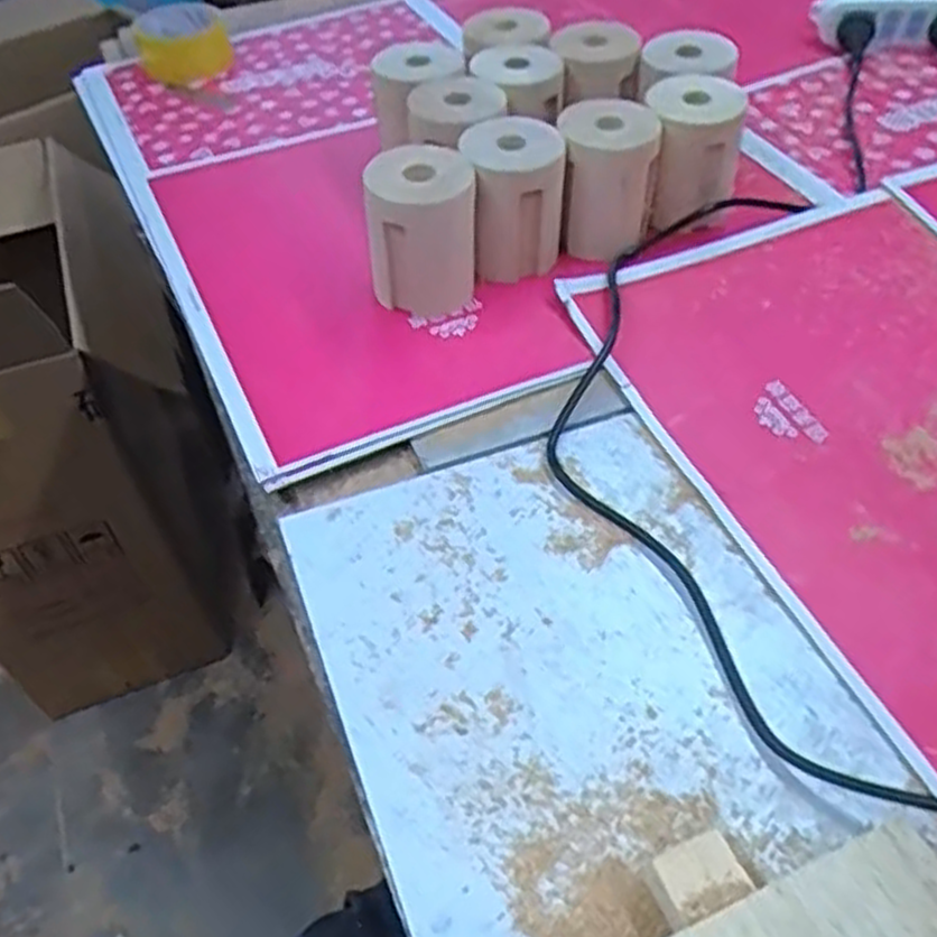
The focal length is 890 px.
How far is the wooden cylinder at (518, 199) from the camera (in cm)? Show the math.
Edges: (507, 116), (531, 276)
Real size ≈ 12.6 cm
Size in pixels = √((531 - 507)² + (276 - 116)²) = 162 px
Depth = focal length × real size / size in pixels = 890 × 12.6 / 162 = 69.2 cm
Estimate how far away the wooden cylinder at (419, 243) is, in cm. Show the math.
Edges: (420, 144), (420, 319)
Real size ≈ 13.2 cm
Size in pixels = 319 - 144 = 175 px
Depth = focal length × real size / size in pixels = 890 × 13.2 / 175 = 67.1 cm
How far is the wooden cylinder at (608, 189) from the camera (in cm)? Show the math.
Edges: (608, 99), (608, 261)
Real size ≈ 12.9 cm
Size in pixels = 261 - 99 = 162 px
Depth = focal length × real size / size in pixels = 890 × 12.9 / 162 = 70.9 cm
